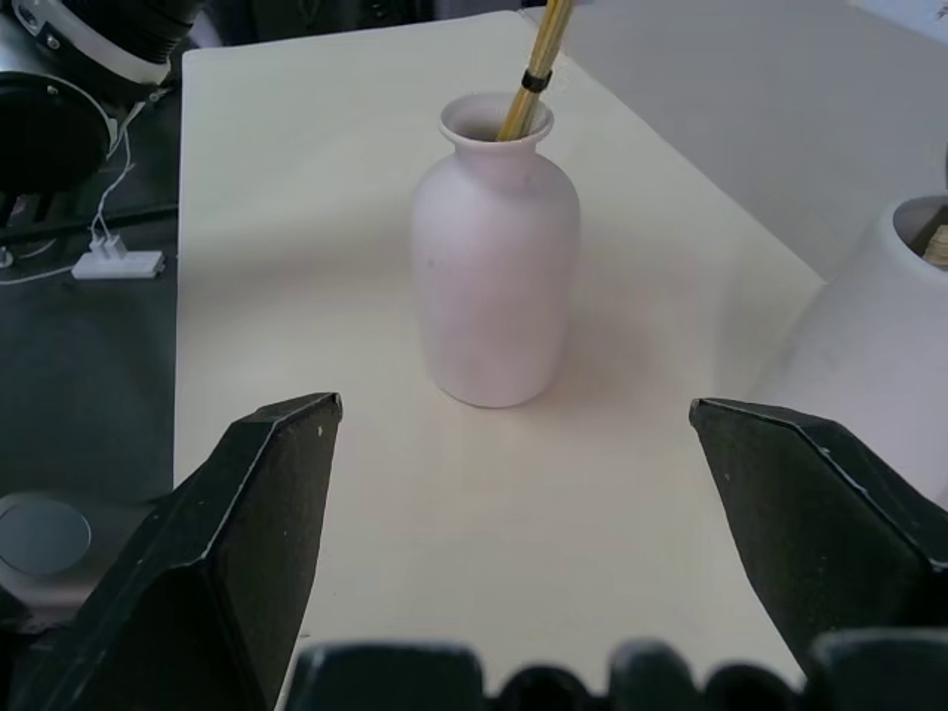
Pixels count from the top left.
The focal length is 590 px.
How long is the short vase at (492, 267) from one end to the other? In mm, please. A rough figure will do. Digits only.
146
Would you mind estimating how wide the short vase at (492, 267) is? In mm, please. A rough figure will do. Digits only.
71
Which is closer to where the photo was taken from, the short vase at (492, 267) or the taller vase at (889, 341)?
taller vase
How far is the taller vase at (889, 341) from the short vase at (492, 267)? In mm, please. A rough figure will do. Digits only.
140
